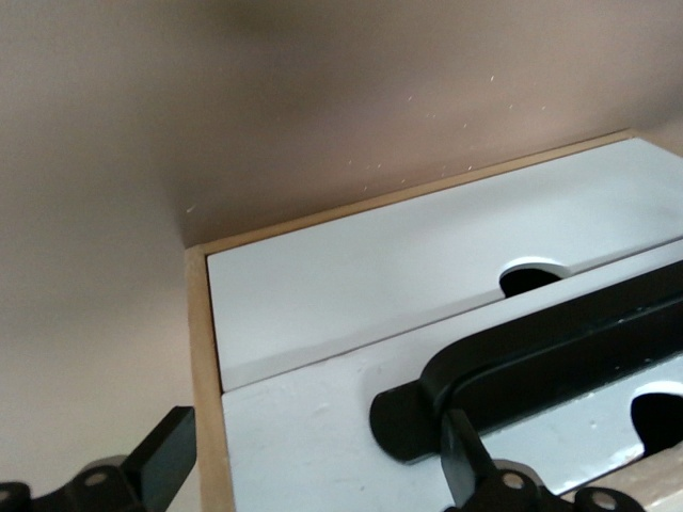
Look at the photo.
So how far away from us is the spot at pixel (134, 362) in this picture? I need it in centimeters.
30.4 cm
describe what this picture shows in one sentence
a robot gripper's two black fingers are near a wood-framed unit with white drawer-like fronts, rounded cutouts and a long black handle, against a plain beige-brown background.
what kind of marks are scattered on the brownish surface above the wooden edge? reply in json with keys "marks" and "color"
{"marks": "small specks", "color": "white"}
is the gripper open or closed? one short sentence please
the gripper is open, with its two black fingers spread apart.
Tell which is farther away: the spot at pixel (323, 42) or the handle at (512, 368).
The spot at pixel (323, 42)
